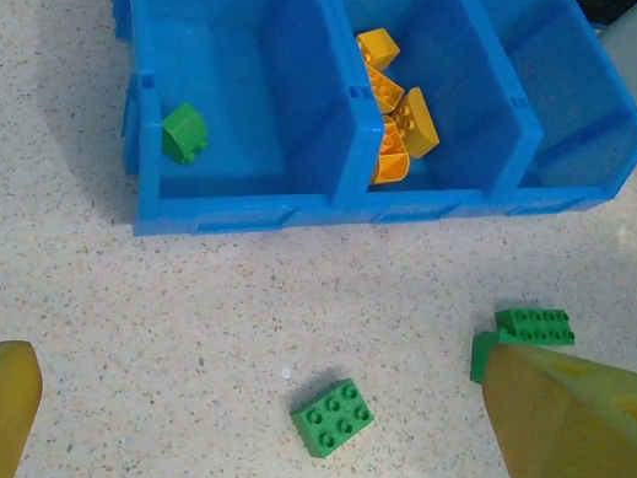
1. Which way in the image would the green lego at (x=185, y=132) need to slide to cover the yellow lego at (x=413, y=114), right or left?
Right
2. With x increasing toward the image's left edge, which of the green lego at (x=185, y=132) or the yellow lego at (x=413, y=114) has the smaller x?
The yellow lego
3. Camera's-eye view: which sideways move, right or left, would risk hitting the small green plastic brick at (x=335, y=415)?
Right
